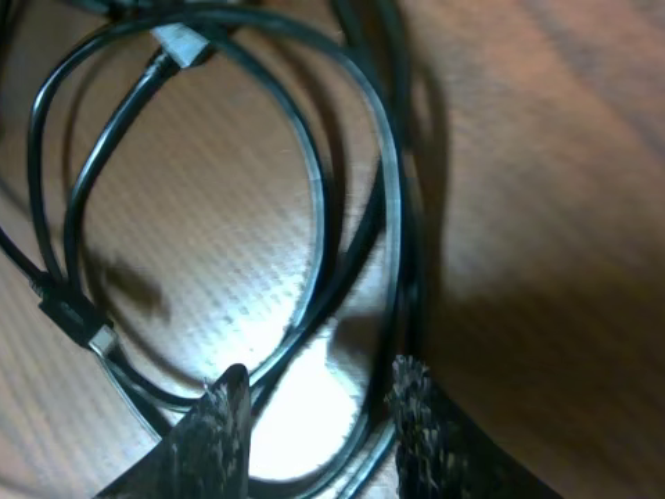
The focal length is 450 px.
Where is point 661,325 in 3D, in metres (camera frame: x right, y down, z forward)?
(0.064, 0.015, 0.090)

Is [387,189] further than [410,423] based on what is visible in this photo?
Yes

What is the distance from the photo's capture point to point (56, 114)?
0.146 meters

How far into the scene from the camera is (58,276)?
148 mm

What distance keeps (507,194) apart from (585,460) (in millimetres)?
58

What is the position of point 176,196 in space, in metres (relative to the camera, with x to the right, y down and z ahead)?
(-0.046, -0.016, 0.130)

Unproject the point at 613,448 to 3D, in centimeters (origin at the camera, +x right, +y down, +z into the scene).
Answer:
(5.7, 4.0, 9.3)

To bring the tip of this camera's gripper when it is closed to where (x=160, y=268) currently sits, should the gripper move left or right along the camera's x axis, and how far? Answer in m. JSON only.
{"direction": "left", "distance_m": 0.047}

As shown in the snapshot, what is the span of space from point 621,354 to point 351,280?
5.8 cm

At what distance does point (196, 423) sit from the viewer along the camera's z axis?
70mm

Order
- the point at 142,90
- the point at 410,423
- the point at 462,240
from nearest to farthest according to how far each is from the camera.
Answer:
1. the point at 410,423
2. the point at 462,240
3. the point at 142,90

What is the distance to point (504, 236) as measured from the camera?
99 mm

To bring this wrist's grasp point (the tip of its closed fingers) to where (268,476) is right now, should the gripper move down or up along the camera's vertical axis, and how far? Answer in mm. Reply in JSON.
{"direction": "down", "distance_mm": 28}

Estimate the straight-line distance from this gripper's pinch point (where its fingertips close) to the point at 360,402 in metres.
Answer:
0.021

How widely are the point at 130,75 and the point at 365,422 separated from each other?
12.1 cm

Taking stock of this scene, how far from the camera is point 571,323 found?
95mm

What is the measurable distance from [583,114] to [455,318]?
5.0cm

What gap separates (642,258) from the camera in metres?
0.090

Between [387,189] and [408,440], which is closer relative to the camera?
[408,440]

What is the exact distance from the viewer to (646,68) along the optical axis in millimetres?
88

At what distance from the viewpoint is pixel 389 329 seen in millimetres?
109

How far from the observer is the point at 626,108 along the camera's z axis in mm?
90

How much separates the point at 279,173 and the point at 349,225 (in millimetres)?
24

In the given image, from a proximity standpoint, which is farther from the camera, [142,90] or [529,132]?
[142,90]

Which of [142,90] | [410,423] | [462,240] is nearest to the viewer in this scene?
[410,423]

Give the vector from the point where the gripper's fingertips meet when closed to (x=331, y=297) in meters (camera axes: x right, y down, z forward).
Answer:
(0.004, -0.023, 0.018)
